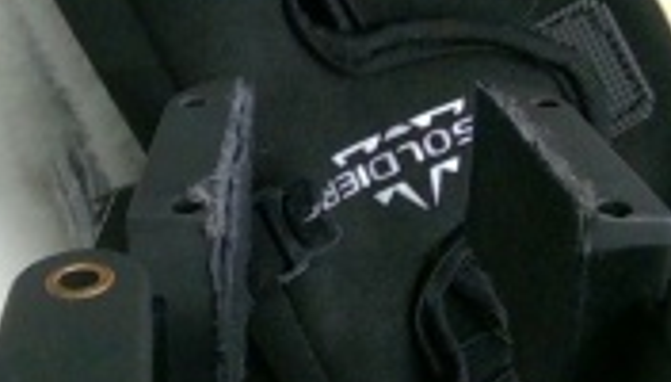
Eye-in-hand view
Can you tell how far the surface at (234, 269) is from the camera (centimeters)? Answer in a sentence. The camera sees the surface at (234, 269) at a depth of 9 centimetres.
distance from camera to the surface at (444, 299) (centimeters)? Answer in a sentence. Seen from the camera, the surface at (444, 299) lies at a depth of 14 centimetres.
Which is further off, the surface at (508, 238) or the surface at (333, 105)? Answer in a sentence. Depth comparison of the surface at (508, 238) and the surface at (333, 105): the farther is the surface at (333, 105).
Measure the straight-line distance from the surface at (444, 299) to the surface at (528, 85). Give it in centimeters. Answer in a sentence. A straight line from the surface at (444, 299) to the surface at (528, 85) would be 4 centimetres long.
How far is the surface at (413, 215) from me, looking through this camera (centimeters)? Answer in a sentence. The photo places the surface at (413, 215) at a depth of 14 centimetres.
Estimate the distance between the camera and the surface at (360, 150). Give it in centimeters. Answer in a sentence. From where the picture was taken, the surface at (360, 150) is about 14 centimetres away.
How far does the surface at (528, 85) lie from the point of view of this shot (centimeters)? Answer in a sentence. The distance from the camera to the surface at (528, 85) is 15 centimetres.
